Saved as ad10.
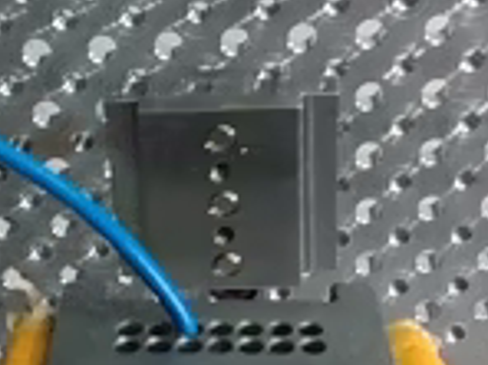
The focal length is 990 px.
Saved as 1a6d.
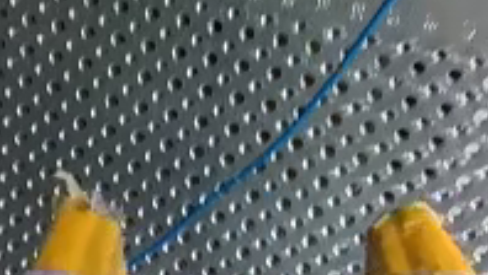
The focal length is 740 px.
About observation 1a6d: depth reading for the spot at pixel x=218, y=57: 44.2 cm
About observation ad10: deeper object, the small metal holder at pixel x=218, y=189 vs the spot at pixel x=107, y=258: the spot at pixel x=107, y=258
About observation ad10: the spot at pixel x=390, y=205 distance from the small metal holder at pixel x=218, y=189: 14.1 cm
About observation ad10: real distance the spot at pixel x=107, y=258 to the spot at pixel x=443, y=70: 12.5 cm
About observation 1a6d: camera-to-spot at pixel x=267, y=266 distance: 47.8 cm
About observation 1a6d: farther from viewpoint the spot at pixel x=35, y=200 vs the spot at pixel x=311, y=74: the spot at pixel x=35, y=200
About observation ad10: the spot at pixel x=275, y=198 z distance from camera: 19.3 cm
